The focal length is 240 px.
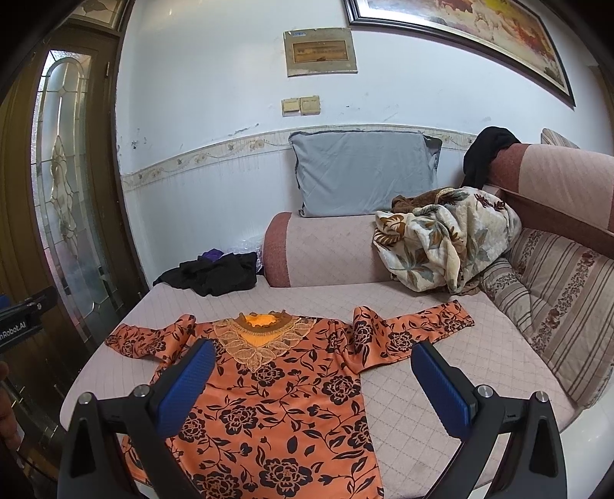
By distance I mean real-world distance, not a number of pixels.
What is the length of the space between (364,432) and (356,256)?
0.606m

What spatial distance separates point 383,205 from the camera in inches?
36.60

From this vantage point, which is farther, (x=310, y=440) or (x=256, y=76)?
(x=256, y=76)

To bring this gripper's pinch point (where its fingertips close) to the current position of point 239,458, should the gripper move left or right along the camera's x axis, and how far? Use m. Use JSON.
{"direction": "left", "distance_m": 0.122}

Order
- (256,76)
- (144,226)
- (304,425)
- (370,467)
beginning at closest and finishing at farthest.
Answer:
(370,467)
(304,425)
(256,76)
(144,226)

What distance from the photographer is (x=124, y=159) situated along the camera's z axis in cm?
90.6

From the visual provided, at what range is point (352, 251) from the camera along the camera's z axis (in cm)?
84.1

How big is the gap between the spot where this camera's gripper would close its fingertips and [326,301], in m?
0.652

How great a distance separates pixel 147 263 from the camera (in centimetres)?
117.6

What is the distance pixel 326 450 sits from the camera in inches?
12.15

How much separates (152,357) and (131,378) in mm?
95

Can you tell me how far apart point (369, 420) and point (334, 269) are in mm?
570

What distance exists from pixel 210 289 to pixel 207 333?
24.4 centimetres

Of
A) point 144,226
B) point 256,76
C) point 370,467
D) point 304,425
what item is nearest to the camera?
point 370,467

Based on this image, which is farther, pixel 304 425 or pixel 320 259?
pixel 320 259

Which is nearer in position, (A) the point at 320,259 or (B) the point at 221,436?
(B) the point at 221,436

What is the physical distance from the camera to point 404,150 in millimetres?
860

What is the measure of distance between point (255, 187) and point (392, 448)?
1054mm

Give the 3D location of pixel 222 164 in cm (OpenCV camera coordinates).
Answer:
(-41.8, -49.2, 96.5)

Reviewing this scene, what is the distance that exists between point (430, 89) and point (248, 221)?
1.126 m

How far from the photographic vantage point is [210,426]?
1.100 ft

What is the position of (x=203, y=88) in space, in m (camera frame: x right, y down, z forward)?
(-0.537, -0.903, 0.817)

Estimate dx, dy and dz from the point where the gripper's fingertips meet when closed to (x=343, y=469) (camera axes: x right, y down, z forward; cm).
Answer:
(4.8, 27.9, 14.2)

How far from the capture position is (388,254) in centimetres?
77.0

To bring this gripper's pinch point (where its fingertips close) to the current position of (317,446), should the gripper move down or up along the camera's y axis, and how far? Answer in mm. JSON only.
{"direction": "down", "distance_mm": 260}

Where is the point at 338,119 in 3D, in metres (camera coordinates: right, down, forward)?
(0.117, -0.667, 0.886)

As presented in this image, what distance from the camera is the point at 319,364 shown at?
49.1 cm
